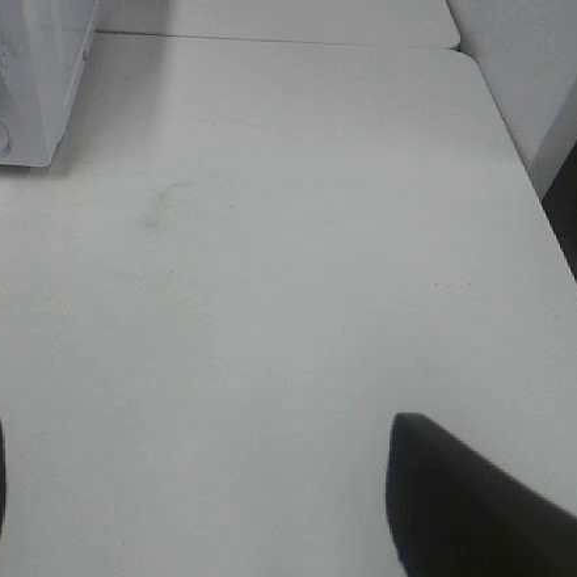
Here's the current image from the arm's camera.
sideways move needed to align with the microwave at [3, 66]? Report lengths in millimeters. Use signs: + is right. -127
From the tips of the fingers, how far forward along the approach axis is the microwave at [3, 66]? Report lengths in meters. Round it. 0.38
